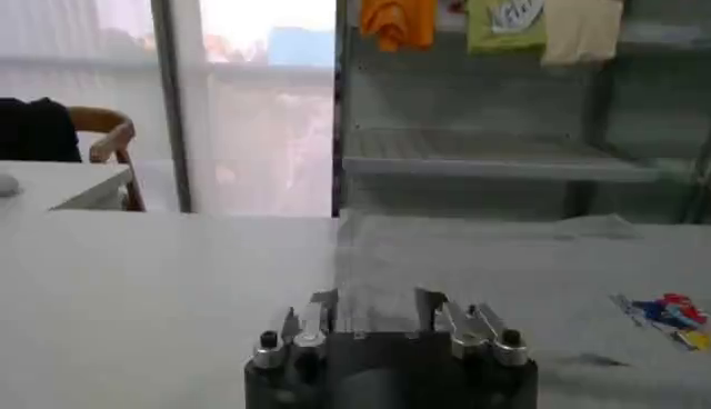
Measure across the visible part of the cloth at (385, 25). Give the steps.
Real size ≈ 17.6 cm
Endpoints: (360, 25), (433, 25)
Size in the image = 433 - 360 = 73 px
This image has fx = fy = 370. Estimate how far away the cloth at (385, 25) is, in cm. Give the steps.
Depth = focal length · real size / size in the image = 370 · 17.6 / 73 = 89.2 cm
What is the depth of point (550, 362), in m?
0.26
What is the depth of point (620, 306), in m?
0.32
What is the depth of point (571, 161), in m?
1.08
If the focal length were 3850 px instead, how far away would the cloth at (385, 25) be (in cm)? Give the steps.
Depth = focal length · real size / size in the image = 3850 · 17.6 / 73 = 928.2 cm
